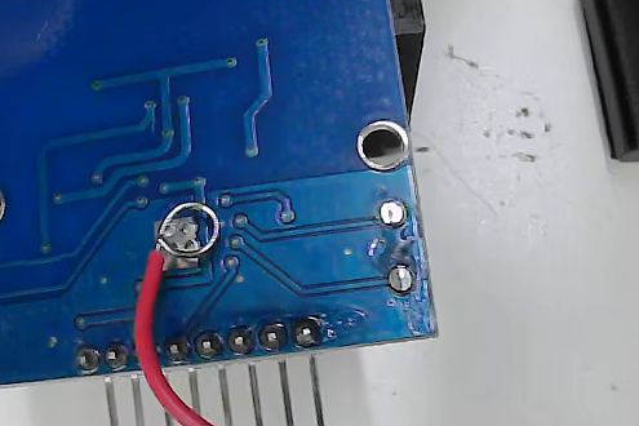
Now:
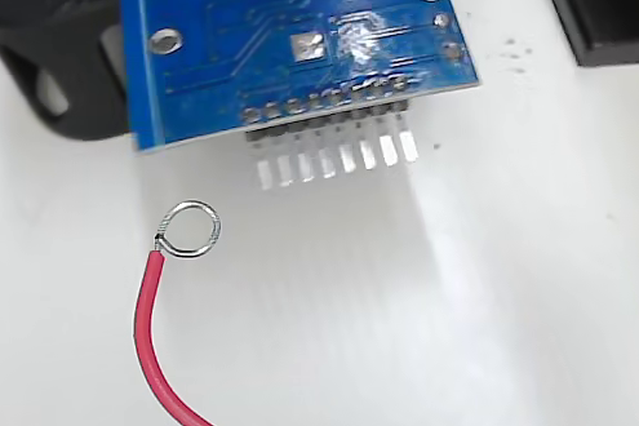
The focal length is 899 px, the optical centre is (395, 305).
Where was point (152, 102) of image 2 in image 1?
out of view
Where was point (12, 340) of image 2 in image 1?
out of view
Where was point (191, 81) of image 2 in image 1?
[14, 287]
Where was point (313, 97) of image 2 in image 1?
[176, 343]
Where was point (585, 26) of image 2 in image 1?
[630, 111]
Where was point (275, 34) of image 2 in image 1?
[133, 214]
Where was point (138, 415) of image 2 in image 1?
out of view
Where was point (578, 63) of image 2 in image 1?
[614, 156]
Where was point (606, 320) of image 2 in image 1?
out of view
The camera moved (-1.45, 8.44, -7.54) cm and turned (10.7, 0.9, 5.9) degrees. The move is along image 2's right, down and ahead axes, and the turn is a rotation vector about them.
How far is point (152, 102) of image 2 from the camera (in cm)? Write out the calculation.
Match in image 1: out of view, so can't triangulate
Depth: about 20.7 cm
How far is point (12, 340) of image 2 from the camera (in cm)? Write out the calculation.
Match in image 1: out of view, so can't triangulate
Depth: about 27.0 cm
